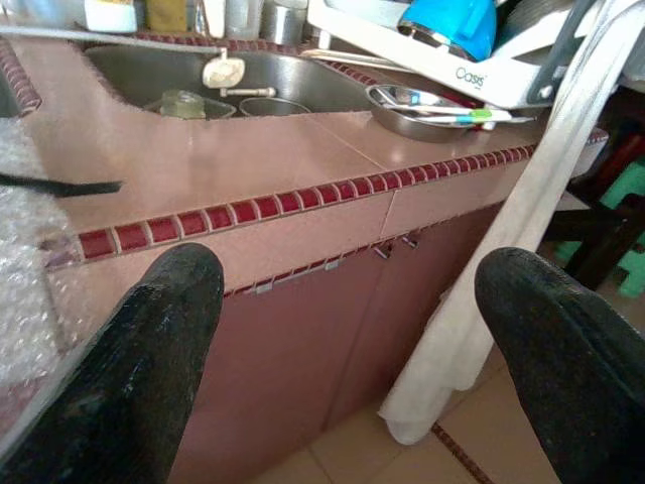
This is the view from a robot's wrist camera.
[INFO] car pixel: no car in this image
[INFO] the spot at (319, 438) distance to camera: 0.87 m
